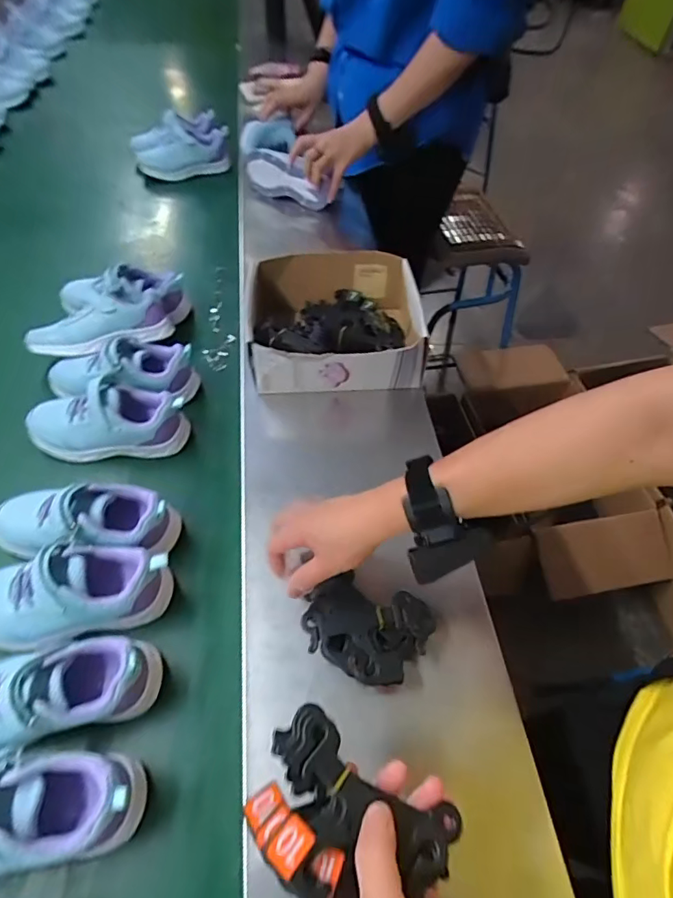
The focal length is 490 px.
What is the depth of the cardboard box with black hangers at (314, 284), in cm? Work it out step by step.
Opposite edges: (246, 324), (426, 324)
Real size across the view ≈ 24.8 cm
Size in the image = 426 − 246 = 180 px
Distance = focal length × real size / size in the image = 490 × 24.8 / 180 = 67.5 cm
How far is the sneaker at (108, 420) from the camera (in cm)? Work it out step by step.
Opposite edges: (26, 431), (190, 421)
Real size across the view ≈ 20.0 cm
Size in the image = √((190 − 26)² + (431 − 421)²) = 164 px
Distance = focal length × real size / size in the image = 490 × 20.0 / 164 = 59.8 cm
